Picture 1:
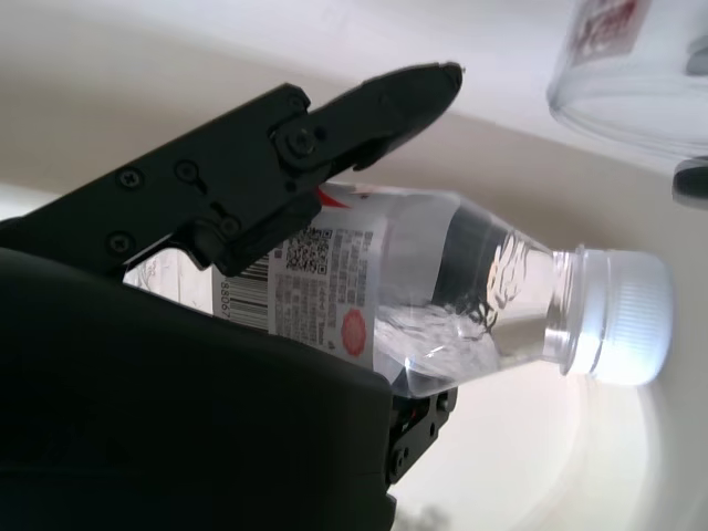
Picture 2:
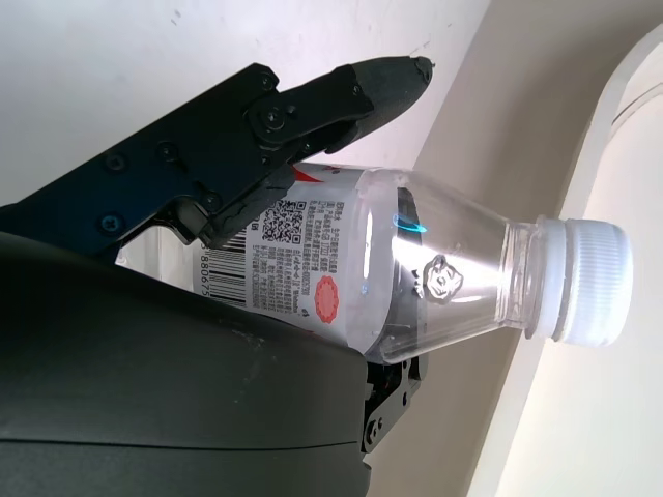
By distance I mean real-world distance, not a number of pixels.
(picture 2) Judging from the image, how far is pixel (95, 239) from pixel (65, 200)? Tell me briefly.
Roughly 0.8 cm in a straight line.

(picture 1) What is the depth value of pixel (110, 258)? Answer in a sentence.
The depth is 6.7 cm.

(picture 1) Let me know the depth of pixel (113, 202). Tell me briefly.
Approximately 6.8 cm.

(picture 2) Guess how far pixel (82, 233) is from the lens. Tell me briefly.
6.6 cm from the camera.

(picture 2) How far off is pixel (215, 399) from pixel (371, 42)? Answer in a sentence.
I get 44.5 cm.

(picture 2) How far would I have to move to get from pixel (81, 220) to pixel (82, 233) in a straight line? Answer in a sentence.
I'd say 0.2 cm.

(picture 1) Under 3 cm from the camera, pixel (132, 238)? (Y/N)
N

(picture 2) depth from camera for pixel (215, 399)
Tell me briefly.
Depth: 6.5 cm.

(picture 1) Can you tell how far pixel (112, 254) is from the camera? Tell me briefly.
6.7 cm, roughly.

